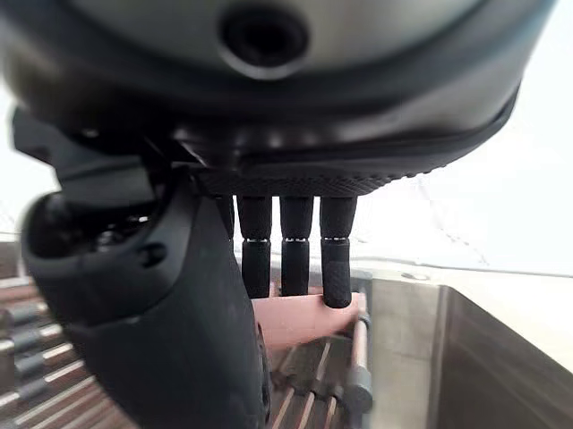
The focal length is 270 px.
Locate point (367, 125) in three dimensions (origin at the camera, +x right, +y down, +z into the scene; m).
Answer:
(0.016, -0.019, 0.052)

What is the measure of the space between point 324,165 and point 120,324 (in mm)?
52

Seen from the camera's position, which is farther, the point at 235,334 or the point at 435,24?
the point at 235,334

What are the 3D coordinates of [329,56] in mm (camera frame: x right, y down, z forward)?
(7, -27, 43)

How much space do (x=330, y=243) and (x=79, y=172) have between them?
0.352 feet

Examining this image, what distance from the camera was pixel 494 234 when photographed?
15.44 inches

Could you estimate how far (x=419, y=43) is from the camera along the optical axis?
42 millimetres

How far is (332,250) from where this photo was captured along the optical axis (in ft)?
0.45

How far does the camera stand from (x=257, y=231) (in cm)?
14.4

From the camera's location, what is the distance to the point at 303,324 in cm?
12.9

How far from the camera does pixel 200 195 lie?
6.1cm

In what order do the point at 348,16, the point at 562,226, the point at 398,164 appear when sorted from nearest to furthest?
1. the point at 348,16
2. the point at 398,164
3. the point at 562,226

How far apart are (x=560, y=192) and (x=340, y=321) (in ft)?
1.40

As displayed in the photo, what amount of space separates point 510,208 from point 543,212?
39mm

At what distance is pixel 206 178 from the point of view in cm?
7.0

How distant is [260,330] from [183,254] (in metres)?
0.07

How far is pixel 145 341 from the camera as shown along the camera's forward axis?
0.05 meters

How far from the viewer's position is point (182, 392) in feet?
0.19

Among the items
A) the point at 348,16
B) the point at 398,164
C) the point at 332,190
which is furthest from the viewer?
the point at 332,190

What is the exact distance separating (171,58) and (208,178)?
0.105ft

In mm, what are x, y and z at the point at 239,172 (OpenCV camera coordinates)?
(-11, -12, 62)

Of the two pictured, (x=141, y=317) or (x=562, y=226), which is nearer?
(x=141, y=317)
